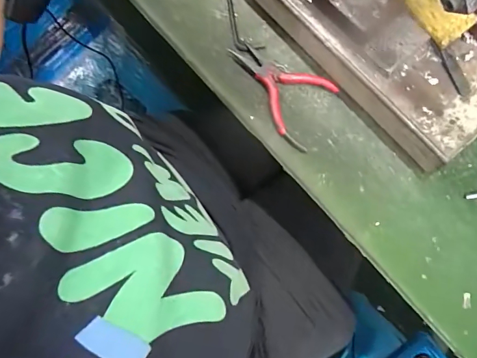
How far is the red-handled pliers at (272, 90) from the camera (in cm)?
35.9
